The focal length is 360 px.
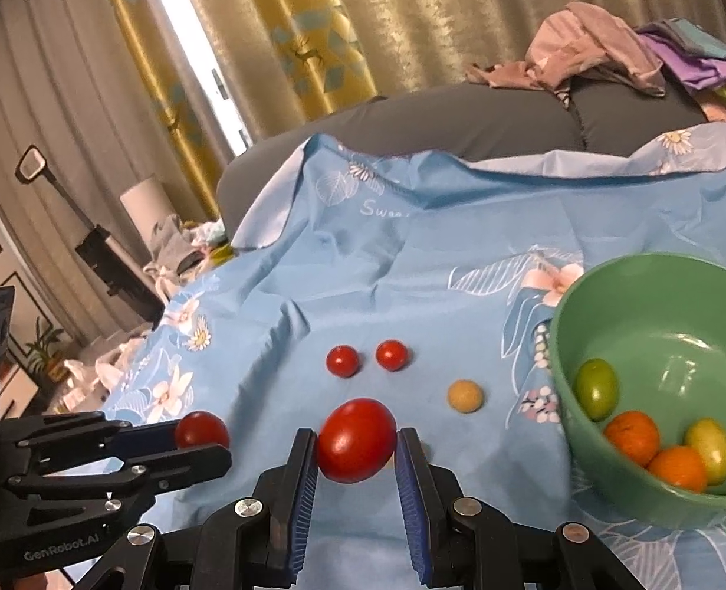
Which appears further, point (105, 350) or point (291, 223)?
point (105, 350)

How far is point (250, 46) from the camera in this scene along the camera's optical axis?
92.1 cm

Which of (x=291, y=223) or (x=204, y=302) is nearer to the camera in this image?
(x=204, y=302)

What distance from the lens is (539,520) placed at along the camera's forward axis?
15.1cm

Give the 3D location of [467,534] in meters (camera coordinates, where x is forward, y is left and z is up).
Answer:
(0.065, -0.024, -0.052)

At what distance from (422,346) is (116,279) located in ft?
4.580

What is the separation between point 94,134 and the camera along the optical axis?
111.1 cm

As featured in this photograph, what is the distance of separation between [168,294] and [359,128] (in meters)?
0.589

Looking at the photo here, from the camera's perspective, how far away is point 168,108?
1.035m

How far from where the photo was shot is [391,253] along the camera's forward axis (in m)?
0.493

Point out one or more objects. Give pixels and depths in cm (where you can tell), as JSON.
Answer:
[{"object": "bowl", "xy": [653, 501]}, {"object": "green fruit", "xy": [597, 389], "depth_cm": 20.6}]

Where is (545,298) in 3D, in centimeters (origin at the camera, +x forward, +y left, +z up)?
(29.2, -16.0, 0.1)

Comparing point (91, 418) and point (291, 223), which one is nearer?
point (91, 418)

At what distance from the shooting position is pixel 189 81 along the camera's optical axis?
933 mm

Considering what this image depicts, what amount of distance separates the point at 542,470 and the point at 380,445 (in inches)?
5.18

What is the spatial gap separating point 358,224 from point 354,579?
21.67 inches

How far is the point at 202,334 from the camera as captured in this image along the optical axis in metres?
0.502

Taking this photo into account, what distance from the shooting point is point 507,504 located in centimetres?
17.7
